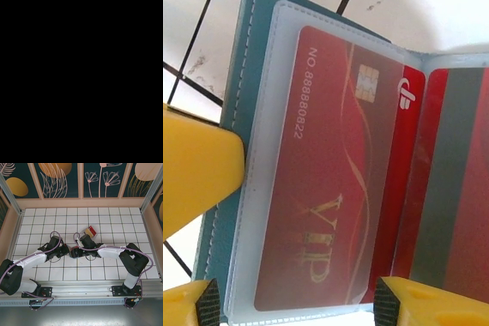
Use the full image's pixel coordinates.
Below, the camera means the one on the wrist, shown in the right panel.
1. How much distance separates the camera from the surface at (478,62)? Use a full sentence.
In camera coordinates, the surface at (478,62) has a depth of 12.9 centimetres.
2. The surface at (354,33) and the surface at (417,322): distance? Use a full sentence.
As the crow flies, the surface at (354,33) to the surface at (417,322) is 8.2 centimetres.
3. In terms of distance from the camera, by what margin does the surface at (201,6) exceed the surface at (417,322)? Use a full sentence.
Along the optical axis, the surface at (201,6) is offset behind the surface at (417,322) by 14.9 centimetres.
4. Identify the one closer to the camera: the surface at (170,200) or the surface at (376,161). Use a full sentence.
Of the surface at (170,200) and the surface at (376,161), the one in front from the camera's view is the surface at (170,200).
5. The credit card @ (332,168) — depth? Use a full sentence.
From the lens, the credit card @ (332,168) is about 10.8 centimetres away.
6. Distance from the credit card @ (332,168) to the surface at (170,200)? Use a full sentence.
The credit card @ (332,168) lies at a distance from the surface at (170,200) of about 5.1 centimetres.
